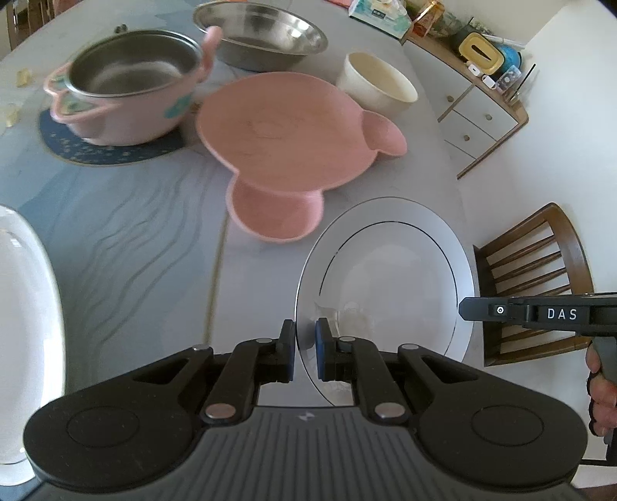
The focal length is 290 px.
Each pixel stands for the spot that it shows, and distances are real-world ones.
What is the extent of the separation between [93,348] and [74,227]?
9.7 centimetres

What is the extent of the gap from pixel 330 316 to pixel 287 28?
417 millimetres

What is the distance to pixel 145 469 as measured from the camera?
0.119 feet

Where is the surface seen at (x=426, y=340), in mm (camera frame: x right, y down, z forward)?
(90, 61, 195)

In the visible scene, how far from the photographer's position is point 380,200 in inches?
7.50

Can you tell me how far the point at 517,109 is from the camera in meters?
0.81

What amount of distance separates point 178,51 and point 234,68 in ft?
0.39

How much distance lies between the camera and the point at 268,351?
3.94 inches

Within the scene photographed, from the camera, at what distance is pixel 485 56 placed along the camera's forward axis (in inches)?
28.32

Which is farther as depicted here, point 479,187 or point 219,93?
point 479,187

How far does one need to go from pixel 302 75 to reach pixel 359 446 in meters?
0.35

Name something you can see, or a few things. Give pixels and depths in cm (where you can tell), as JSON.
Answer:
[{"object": "thin dark ring", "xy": [390, 269]}, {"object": "steel bowl", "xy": [262, 34], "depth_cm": 33.5}, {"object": "cream bowl", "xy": [376, 83]}, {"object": "table", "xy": [127, 223], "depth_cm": 19.6}, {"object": "wooden chair", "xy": [536, 278], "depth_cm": 71.7}, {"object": "pink bear-shaped plate", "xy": [285, 135], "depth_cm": 28.5}]

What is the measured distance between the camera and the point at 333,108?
311mm

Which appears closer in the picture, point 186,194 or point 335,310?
point 335,310

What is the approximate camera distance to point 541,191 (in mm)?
745

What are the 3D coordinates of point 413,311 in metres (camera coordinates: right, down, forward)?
(0.079, 0.040, 0.198)

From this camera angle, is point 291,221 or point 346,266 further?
point 291,221

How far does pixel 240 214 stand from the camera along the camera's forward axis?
0.20m
